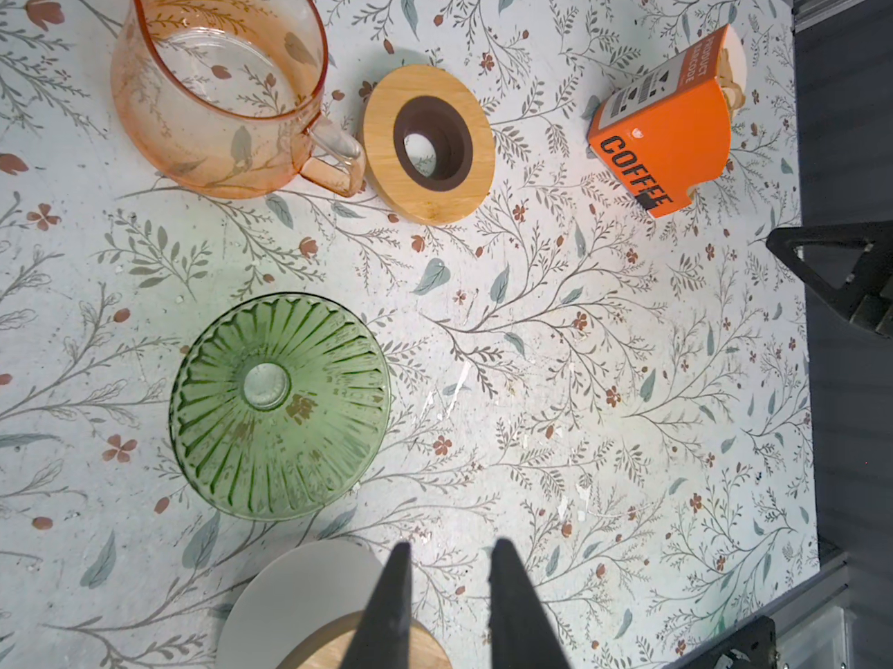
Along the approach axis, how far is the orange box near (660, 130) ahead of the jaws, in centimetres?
33.5 cm ahead.
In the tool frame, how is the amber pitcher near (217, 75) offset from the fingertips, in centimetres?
The TCP reaches the amber pitcher near (217, 75) after a tool-frame translation of 13.3 cm left, 7.6 cm up and 23.9 cm forward.
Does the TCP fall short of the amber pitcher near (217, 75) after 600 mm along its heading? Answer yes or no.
no
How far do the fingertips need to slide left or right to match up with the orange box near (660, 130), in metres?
Estimate: 0.175 m right.
